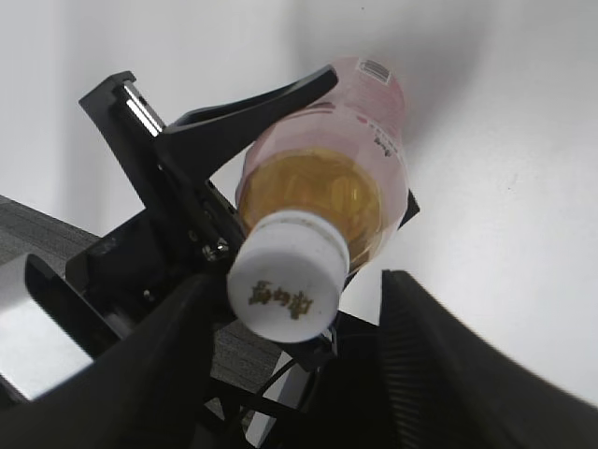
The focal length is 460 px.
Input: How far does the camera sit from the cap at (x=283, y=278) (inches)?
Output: About 4.1 inches from the camera.
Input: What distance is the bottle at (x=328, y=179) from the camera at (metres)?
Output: Around 0.130 metres.
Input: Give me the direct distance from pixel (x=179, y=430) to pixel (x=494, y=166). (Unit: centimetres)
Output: About 25.6 centimetres.
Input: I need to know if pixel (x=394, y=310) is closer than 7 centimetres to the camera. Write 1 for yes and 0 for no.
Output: 0
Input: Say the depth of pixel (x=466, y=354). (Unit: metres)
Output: Maybe 0.079 metres.
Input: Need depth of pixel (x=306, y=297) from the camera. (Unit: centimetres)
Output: Close to 10.5 centimetres.
